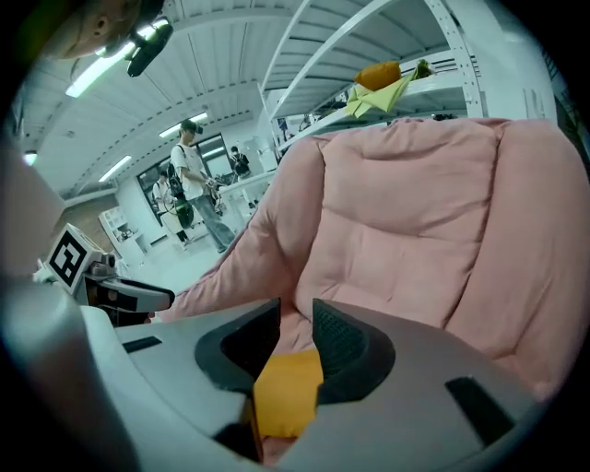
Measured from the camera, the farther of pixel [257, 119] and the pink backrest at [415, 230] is pixel [257, 119].
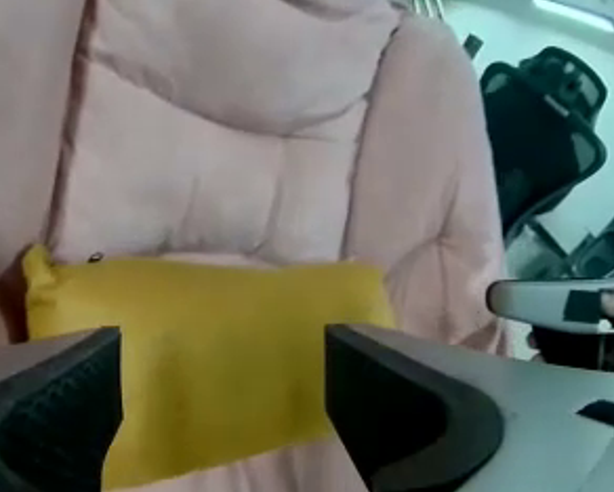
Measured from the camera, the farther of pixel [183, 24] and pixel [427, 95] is pixel [427, 95].
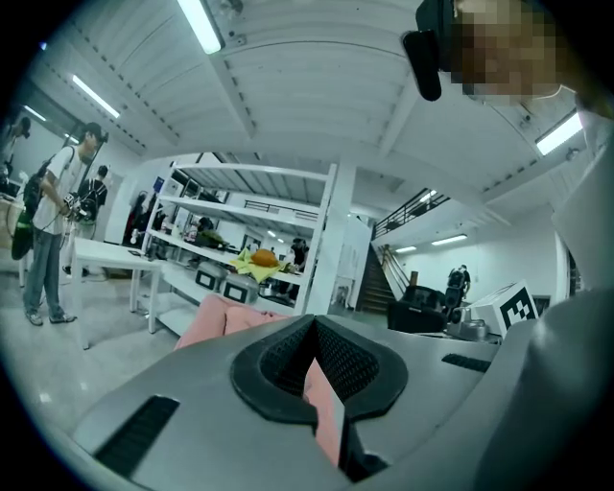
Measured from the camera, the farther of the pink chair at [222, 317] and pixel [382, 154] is pixel [382, 154].
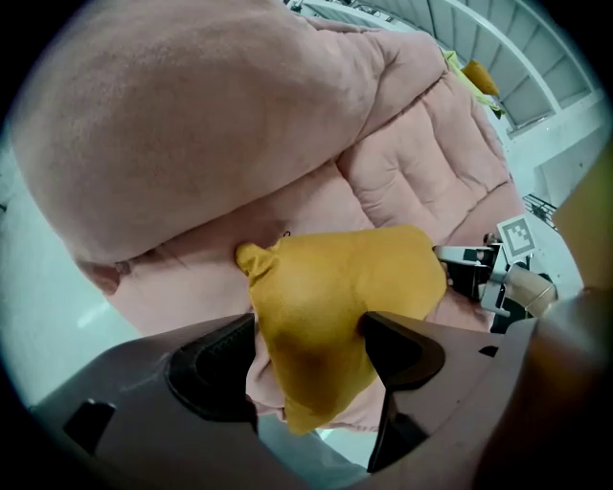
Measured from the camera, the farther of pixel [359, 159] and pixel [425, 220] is pixel [425, 220].
